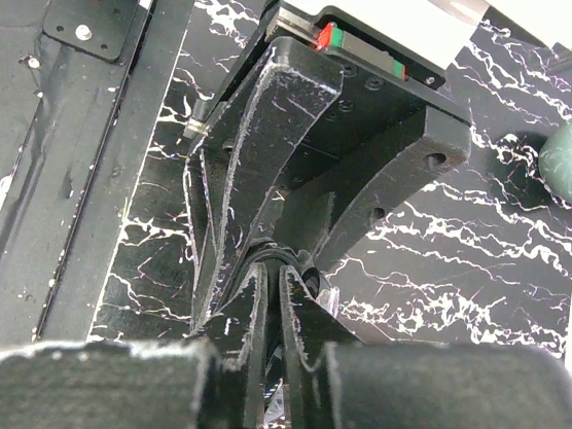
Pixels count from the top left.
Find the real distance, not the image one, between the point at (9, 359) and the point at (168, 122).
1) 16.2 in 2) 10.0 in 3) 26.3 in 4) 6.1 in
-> 1) 16.2 in
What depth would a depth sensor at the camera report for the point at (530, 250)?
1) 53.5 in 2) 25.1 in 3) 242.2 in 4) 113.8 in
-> 2) 25.1 in
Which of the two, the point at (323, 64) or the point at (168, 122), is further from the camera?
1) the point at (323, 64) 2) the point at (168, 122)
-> 2) the point at (168, 122)
